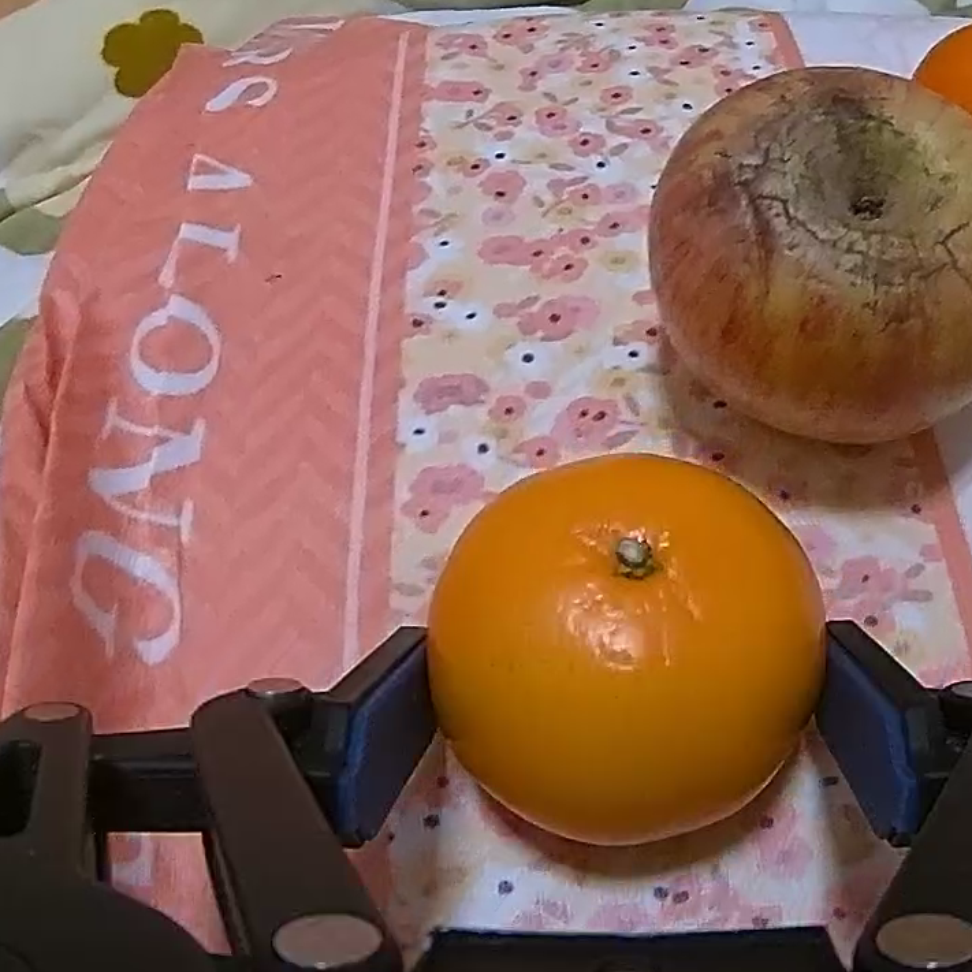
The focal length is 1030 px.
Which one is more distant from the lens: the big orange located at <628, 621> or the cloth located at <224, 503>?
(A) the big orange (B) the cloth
(B)
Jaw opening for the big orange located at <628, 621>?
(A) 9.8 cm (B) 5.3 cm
(B)
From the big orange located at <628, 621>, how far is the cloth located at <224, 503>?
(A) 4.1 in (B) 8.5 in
(A)
